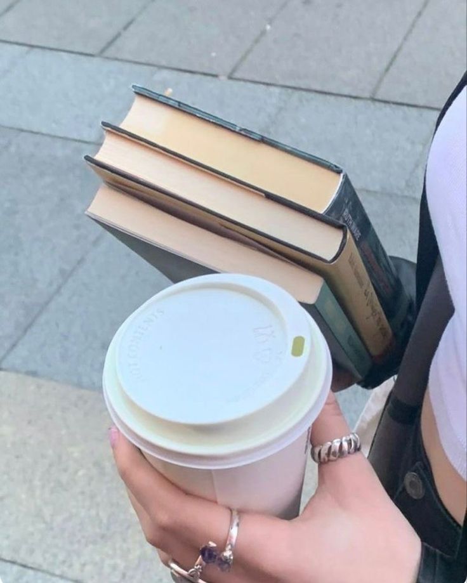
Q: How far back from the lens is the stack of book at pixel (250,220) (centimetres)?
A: That's 50.2 cm.
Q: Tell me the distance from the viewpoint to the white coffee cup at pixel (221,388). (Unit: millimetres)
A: 435 mm.
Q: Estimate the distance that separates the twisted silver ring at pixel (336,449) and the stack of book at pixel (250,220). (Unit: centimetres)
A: Around 10.4 cm.
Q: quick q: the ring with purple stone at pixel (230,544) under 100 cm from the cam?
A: Yes.
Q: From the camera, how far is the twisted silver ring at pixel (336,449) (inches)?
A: I'd estimate 18.8 in.
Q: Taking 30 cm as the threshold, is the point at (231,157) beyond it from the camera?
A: Yes.
